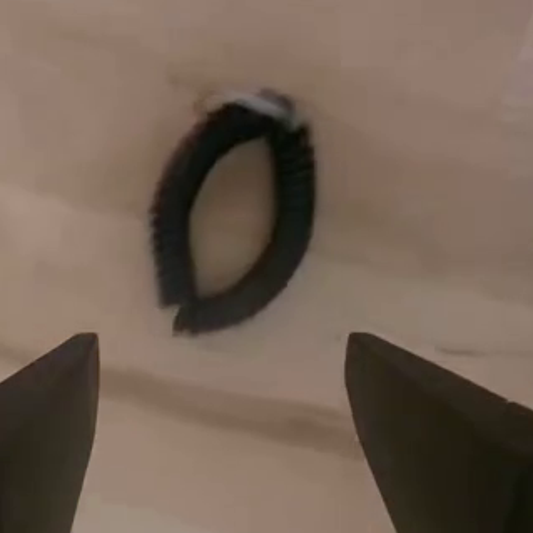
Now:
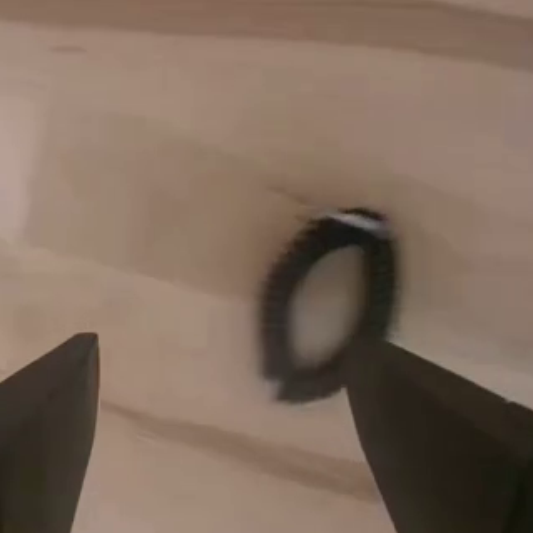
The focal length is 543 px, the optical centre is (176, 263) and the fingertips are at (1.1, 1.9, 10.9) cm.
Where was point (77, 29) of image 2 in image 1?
out of view
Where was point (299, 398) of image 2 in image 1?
[202, 329]
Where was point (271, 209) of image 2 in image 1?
[162, 100]
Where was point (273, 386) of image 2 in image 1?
[171, 316]
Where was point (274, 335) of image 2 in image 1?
[174, 255]
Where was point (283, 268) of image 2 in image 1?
[180, 171]
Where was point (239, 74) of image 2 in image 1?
out of view
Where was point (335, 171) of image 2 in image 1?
[234, 49]
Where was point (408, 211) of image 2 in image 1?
[321, 96]
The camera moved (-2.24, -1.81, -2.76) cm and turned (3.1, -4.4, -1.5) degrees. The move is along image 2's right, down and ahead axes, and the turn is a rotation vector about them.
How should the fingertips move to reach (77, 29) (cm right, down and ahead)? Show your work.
Match in image 1: out of view, so can't triangulate
Depth ~ 17.0 cm
Right of the camera = (x - centre x) * depth / focal length = (77 - 176) * 17.0 / 543 = -3.1 cm
Down from the camera = (y - centre y) * depth / focal length = (29 - 263) * 17.0 / 543 = -7.3 cm
Offset = (right, down, depth) - fingertips = (-3.1, -7.3, 17.0) - (1.1, 1.9, 10.9) = (-4.2, -9.2, 6.1) cm
Is that point where the fingertips would close? no
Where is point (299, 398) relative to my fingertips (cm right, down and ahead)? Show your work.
Match in image 1: (202, 329)
Lens distortion: small
With the camera's turn undone = (202, 329) rotated by (-3.1, 4.4, 1.5) degrees = (242, 361)
Disparity in x = 242 - 299 = -57 px
Pixels from centre = 242 - 176 = 66 px
Depth = (focal length * move right - pixels from centre * move ahead) / disparity = (543 * (-2.24) - 66 * (-2.76)) / (-57) = (-1216.32 - (-182.16)) / (-57) = -1034.16 / (-57) = 18.1 cm
Right of the camera = (x - centre x) * depth / focal length = (299 - 176) * 18.1 / 543 = 4.1 cm
Down from the camera = (y - centre y) * depth / focal length = (398 - 263) * 18.1 / 543 = 4.5 cm
Offset = (right, down, depth) - fingertips = (4.1, 4.5, 18.1) - (1.1, 1.9, 10.9) = (3.0, 2.6, 7.2) cm
Is that point where the fingertips would close? no
